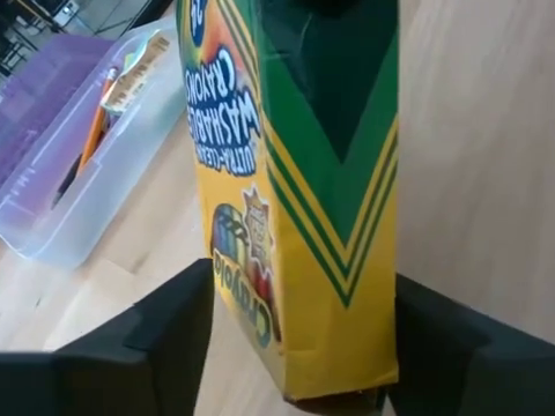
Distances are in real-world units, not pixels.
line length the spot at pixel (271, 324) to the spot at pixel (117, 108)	10.7 inches.
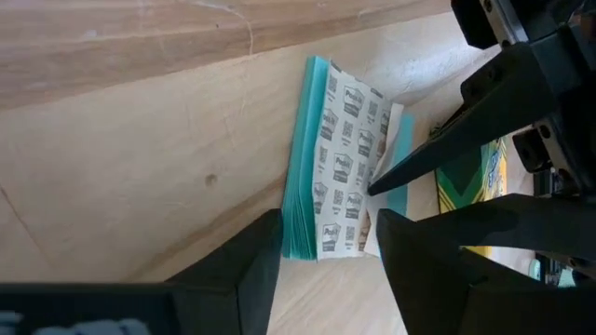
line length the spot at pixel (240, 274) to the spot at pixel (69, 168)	1.7 inches.
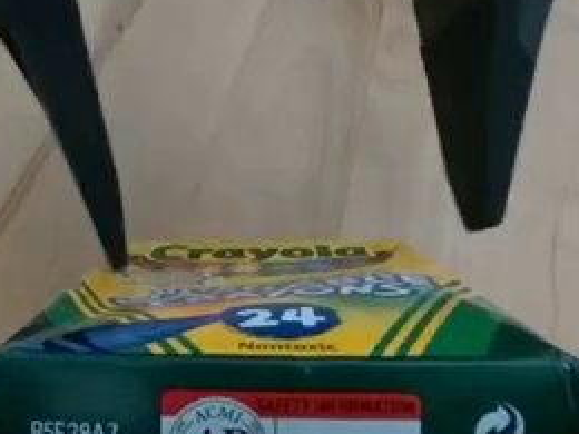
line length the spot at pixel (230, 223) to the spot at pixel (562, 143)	5.1 inches.
